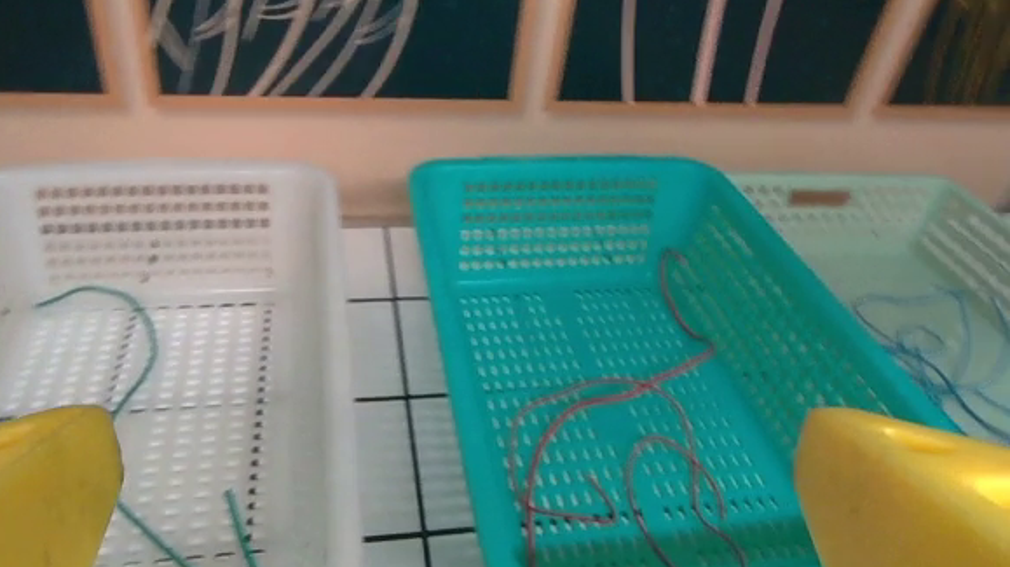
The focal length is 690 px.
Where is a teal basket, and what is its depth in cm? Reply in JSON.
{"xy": [543, 250], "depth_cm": 58.3}
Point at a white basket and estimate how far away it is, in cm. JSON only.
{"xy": [225, 250], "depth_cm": 53.6}
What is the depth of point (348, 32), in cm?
57.7
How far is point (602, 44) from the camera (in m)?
0.615
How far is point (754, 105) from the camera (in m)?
0.673
